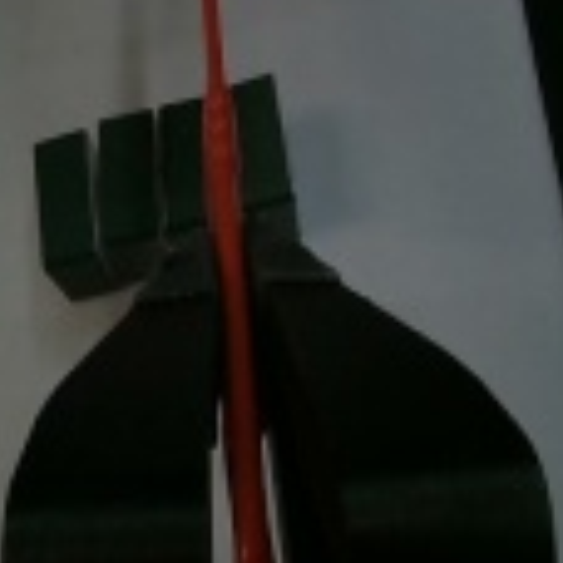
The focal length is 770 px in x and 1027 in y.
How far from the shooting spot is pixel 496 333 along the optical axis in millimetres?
286

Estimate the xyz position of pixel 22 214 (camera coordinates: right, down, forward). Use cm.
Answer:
(-10.7, -2.0, 31.0)

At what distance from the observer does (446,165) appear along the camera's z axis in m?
0.301

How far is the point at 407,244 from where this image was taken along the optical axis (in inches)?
11.65

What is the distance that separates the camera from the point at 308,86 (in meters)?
0.313

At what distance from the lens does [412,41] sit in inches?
12.35

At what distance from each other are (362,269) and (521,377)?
0.061 m

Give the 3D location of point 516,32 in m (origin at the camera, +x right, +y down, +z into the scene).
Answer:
(0.092, -0.074, 0.311)

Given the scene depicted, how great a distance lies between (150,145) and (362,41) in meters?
0.100

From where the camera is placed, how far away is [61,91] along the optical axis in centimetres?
32.1

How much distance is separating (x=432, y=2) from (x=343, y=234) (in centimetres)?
8.4

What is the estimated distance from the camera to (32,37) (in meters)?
0.328

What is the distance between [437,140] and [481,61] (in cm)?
3.1

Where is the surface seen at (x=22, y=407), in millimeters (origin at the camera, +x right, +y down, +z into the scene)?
(-100, 36, 292)

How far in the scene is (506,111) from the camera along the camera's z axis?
304 millimetres

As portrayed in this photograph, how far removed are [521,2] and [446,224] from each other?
3.07 inches

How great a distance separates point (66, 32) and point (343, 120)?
12.5 cm

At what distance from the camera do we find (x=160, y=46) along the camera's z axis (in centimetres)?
32.2
